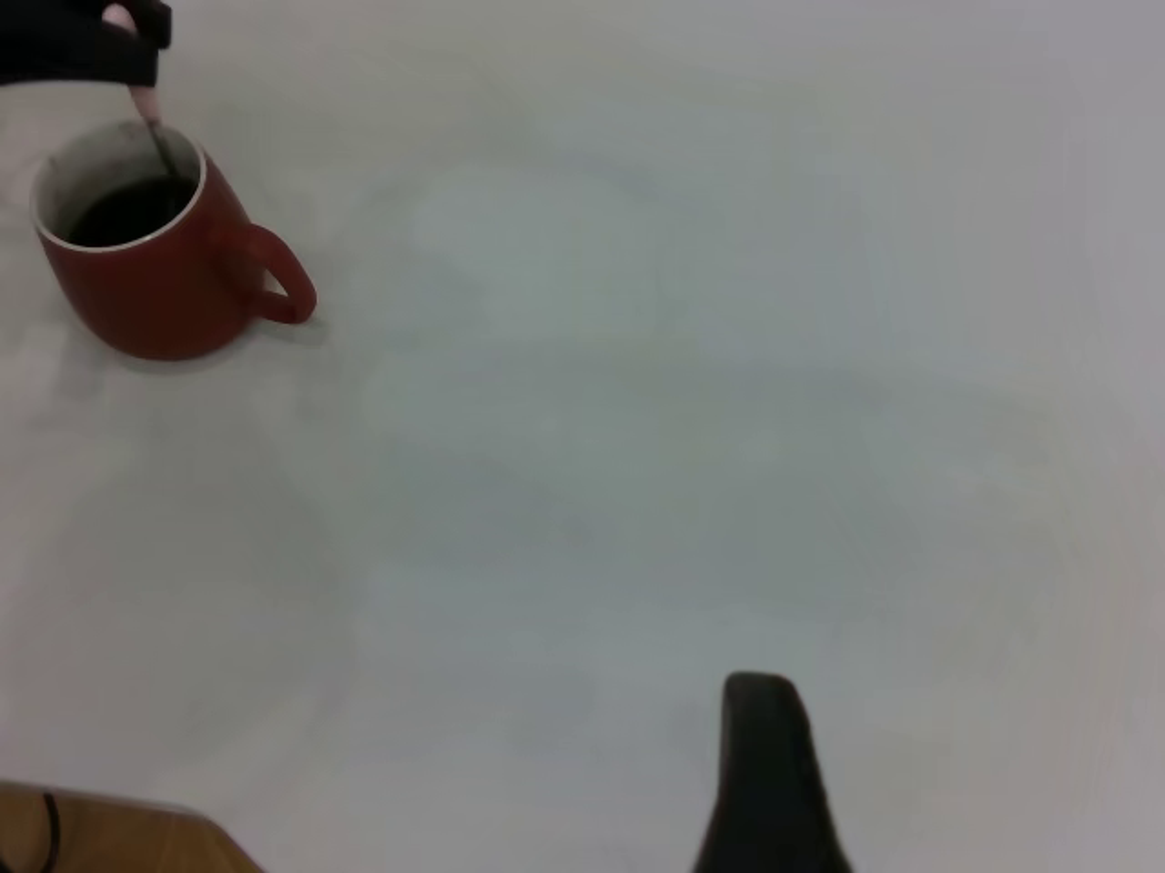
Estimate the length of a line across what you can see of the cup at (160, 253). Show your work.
Actual span ≈ 9.8 cm
Edge pixels: (83, 321), (232, 191)
Apparent span = sqrt((232 - 83)^2 + (321 - 191)^2) = 198 px
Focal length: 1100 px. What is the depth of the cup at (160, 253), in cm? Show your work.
Depth = focal length * actual span / apparent span = 1100 * 9.8 / 198 = 54.4 cm
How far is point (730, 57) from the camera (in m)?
0.697
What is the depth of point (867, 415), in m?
0.563
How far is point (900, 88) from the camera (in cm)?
68.3
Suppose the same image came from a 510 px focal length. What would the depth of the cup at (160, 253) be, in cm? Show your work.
Depth = focal length * actual span / apparent span = 510 * 9.8 / 198 = 25.2 cm
